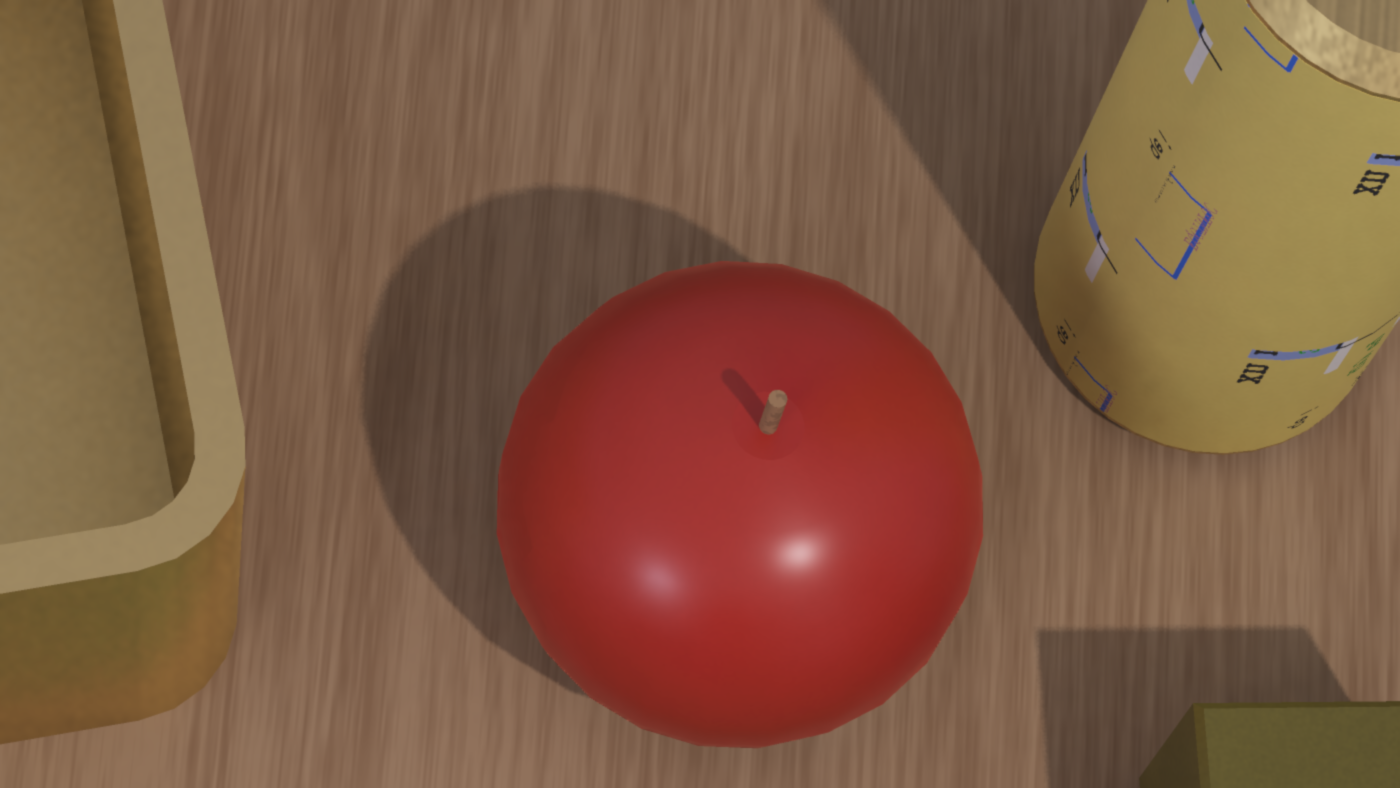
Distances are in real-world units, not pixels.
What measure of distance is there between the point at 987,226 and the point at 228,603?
0.14m

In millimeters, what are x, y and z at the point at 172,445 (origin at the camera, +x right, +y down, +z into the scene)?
(-75, 7, 642)

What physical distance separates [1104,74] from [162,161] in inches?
6.56

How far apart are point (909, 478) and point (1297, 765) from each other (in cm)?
6.8

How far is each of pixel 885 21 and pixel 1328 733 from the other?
0.14 m

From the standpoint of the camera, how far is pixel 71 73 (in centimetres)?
68.0

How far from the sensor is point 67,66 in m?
0.68

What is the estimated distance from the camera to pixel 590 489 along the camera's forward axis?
0.61 meters

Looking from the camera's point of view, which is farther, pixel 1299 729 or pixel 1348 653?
pixel 1348 653

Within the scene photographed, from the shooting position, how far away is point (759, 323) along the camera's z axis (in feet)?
2.02

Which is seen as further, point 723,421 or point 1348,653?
point 1348,653

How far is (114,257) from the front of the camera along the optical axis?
26.37 inches

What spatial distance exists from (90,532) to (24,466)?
0.237ft

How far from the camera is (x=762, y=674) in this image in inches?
24.05

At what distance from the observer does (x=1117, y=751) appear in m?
0.66

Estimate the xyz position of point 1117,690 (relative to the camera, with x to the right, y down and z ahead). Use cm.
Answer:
(6.2, 4.4, 66.6)

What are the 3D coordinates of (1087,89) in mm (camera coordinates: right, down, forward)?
(60, -47, 701)

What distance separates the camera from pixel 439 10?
0.69 metres

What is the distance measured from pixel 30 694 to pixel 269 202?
0.305ft

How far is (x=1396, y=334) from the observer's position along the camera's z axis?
0.69 m
